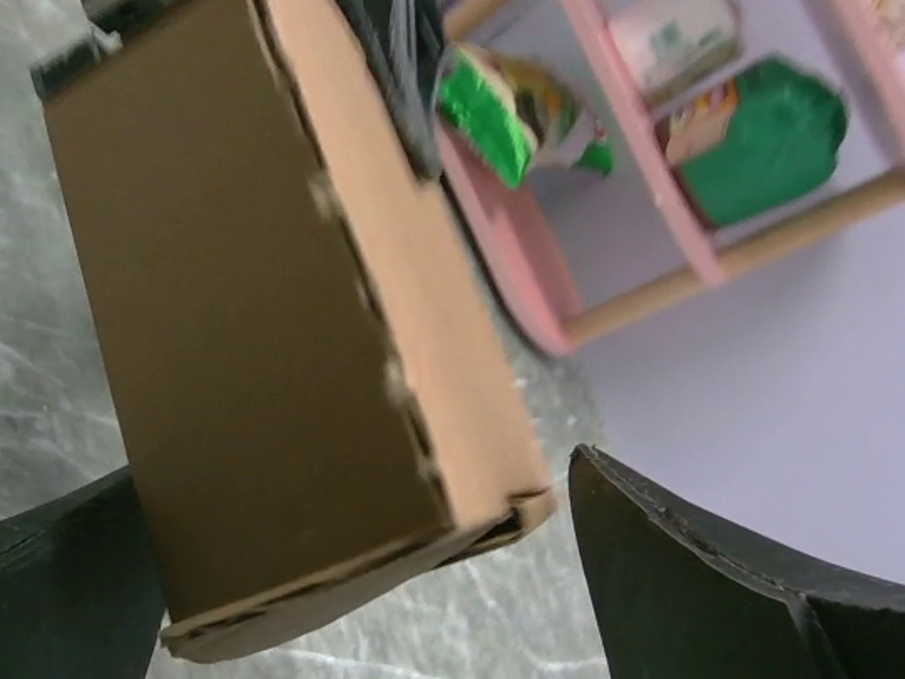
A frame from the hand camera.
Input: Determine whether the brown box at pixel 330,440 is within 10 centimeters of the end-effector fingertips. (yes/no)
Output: Yes.
